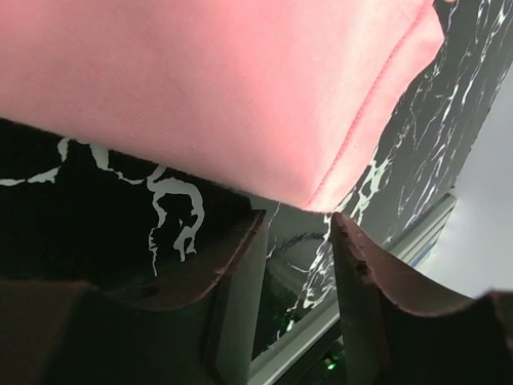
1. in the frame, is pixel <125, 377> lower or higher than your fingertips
lower
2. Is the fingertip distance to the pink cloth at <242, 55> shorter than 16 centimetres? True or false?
true
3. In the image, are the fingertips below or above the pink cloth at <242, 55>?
below
